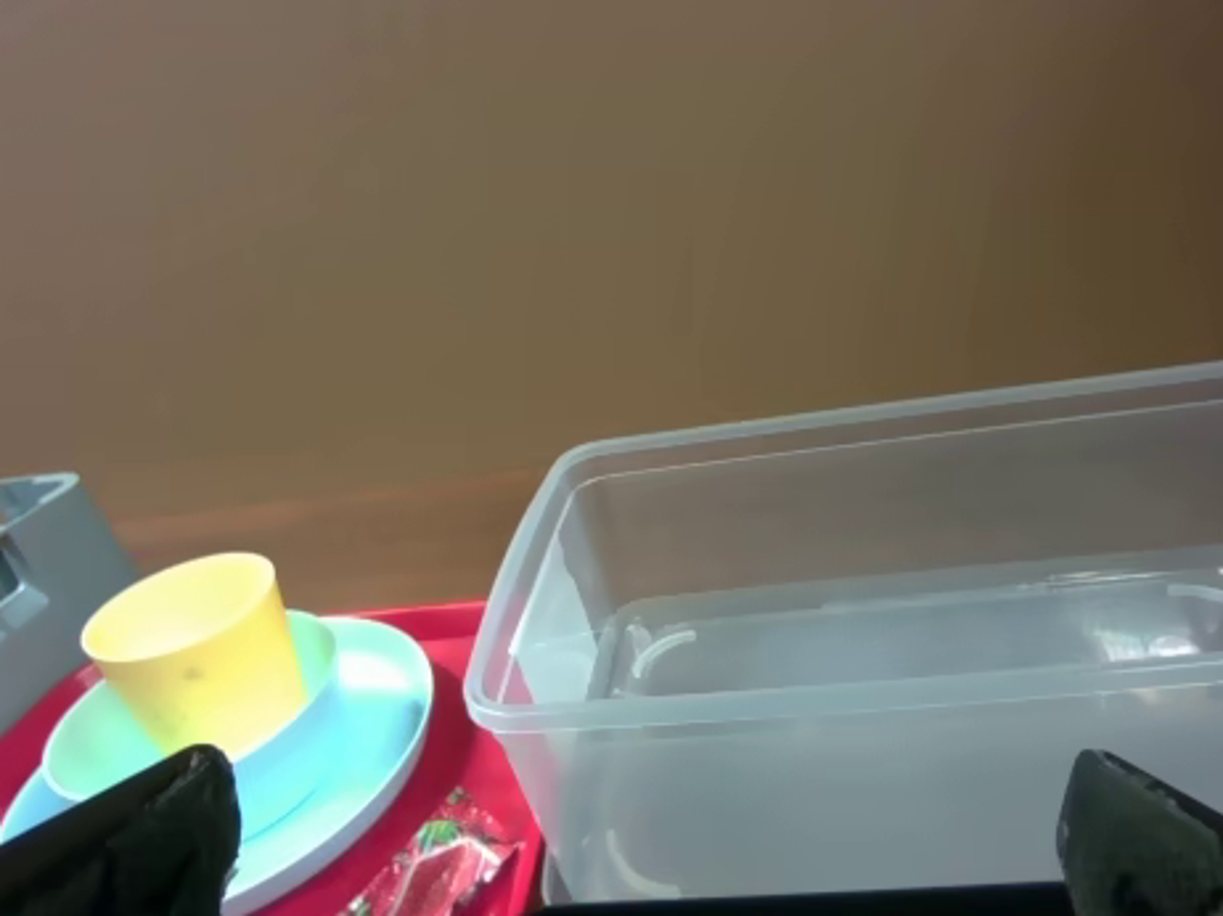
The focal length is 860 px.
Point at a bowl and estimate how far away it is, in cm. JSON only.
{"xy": [101, 750], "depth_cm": 36.8}
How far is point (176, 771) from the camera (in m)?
0.084
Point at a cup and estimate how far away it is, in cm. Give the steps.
Location: (183, 639)
Edges: (132, 711), (278, 601)
Span in the image = sqrt((278 - 132)**2 + (711 - 601)**2) = 183 px
Real span ~ 6.8 cm
Depth = focal length * real span / span in the image = 860 * 6.8 / 183 = 32.0 cm
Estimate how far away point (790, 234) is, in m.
0.564
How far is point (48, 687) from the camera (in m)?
0.466
